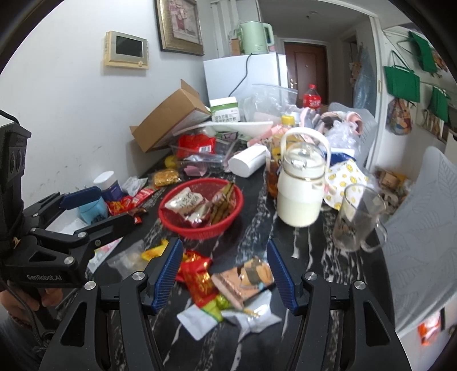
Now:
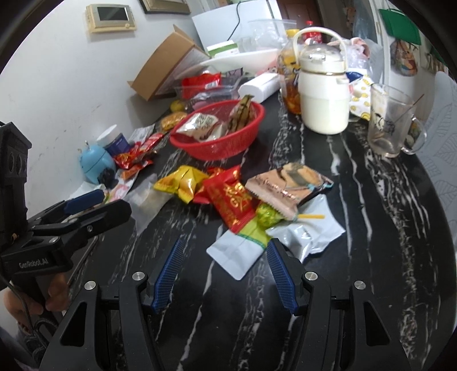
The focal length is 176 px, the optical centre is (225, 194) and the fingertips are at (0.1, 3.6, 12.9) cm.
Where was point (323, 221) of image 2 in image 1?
[262, 314]
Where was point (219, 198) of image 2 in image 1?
[190, 282]
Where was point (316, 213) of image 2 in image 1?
[257, 308]
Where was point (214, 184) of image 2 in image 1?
[188, 270]
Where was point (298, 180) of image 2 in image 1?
[253, 278]
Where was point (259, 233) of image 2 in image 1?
[216, 311]
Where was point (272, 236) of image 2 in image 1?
[224, 317]
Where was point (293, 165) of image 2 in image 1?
[253, 262]
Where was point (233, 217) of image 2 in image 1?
[199, 297]
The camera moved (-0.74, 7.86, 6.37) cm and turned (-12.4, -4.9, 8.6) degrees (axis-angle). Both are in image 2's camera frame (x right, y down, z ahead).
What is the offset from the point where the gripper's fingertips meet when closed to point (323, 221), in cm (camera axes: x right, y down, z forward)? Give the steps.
In image 1: (262, 314)
Lens distortion: too large to triangulate
Estimated depth ≈ 14.6 cm
Right of the camera ≈ 9.2 cm
Down from the camera ≈ 2.5 cm
From the fingertips = (right, down, depth) − fingertips = (9.2, 2.5, 14.6) − (0.1, 3.6, 12.9) = (9.1, -1.1, 1.7) cm
Would the fingertips close on that exact spot? no
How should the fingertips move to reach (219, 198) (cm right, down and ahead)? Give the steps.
In image 1: (190, 282)
Lens distortion: too large to triangulate
Estimated depth ≈ 20.5 cm
Right of the camera = (x − centre x) × depth ÷ focal length = (219 − 225) × 20.5 ÷ 176 = -0.7 cm
Down from the camera = (y − centre y) × depth ÷ focal length = (198 − 194) × 20.5 ÷ 176 = 0.5 cm
From the fingertips = (right, down, depth) − fingertips = (-0.7, 0.5, 20.5) − (0.1, 3.6, 12.9) = (-0.8, -3.1, 7.6) cm
Would the fingertips close on that exact spot? no
